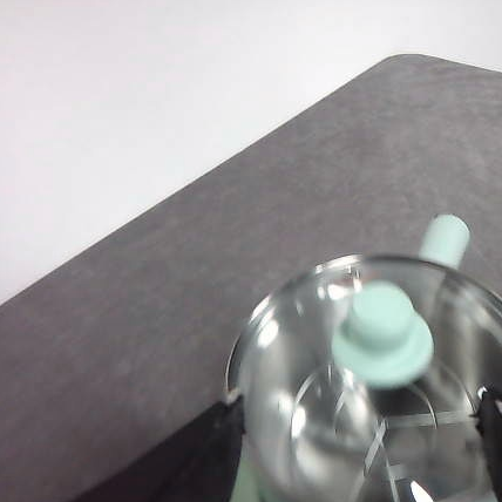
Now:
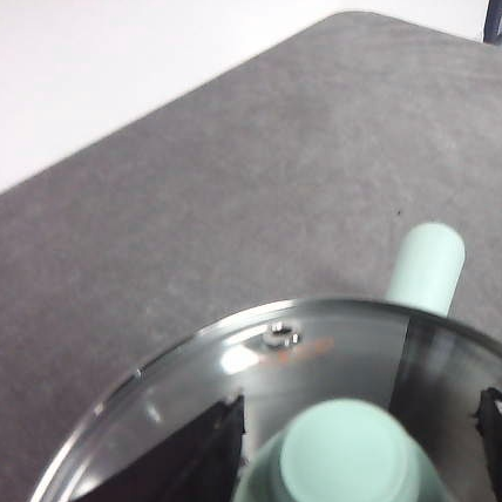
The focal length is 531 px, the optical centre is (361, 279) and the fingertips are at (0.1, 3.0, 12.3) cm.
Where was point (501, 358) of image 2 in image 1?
[480, 288]
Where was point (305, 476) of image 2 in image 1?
[363, 307]
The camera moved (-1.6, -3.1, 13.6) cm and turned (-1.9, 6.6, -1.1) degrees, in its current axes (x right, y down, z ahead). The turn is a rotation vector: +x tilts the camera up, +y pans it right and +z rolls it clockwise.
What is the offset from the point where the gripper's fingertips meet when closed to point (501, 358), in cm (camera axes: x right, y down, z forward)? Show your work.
In image 1: (480, 288)
Lens distortion: small
Corrected for the turn = (480, 288) rotated by (1.9, -6.6, 1.1) degrees = (417, 272)
Parallax in y = 272 - 358 = -86 px
Pixels from centre = 272 - 279 = -7 px
Depth = (focal length · move down - pixels from centre · move ahead) / parallax = (531 · (-3.1) - (-7) · 13.6) / (-86) = (-1646.1 - (-95.2)) / (-86) = -1550.9 / (-86) = 18.0 cm
Right of the camera = (x - centre x) · depth / focal length = (501 - 361) · 18.0 / 531 = 4.7 cm
Down from the camera = (y - centre y) · depth / focal length = (358 - 279) · 18.0 / 531 = 2.7 cm
Offset = (right, down, depth) - fingertips = (4.7, 2.7, 18.0) - (0.1, 3.0, 12.3) = (4.6, -0.3, 5.7) cm
Would the fingertips close on that exact spot? no
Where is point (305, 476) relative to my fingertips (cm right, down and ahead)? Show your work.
In image 1: (363, 307)
Lens distortion: small
Corrected for the turn = (363, 307) rotated by (1.9, -6.6, 1.1) degrees = (301, 289)
Parallax in y = 289 - 476 = -187 px
Pixels from centre = 289 - 279 = 10 px
Depth = (focal length · move down - pixels from centre · move ahead) / parallax = (531 · (-3.1) - 10 · 13.6) / (-187) = (-1646.1 - 136) / (-187) = -1782.1 / (-187) = 9.5 cm
Right of the camera = (x - centre x) · depth / focal length = (305 - 361) · 9.5 / 531 = -1.0 cm
Down from the camera = (y - centre y) · depth / focal length = (476 - 279) · 9.5 / 531 = 3.5 cm
Offset = (right, down, depth) - fingertips = (-1.0, 3.5, 9.5) - (0.1, 3.0, 12.3) = (-1.1, 0.5, -2.8) cm
Would the fingertips close on that exact spot? maybe
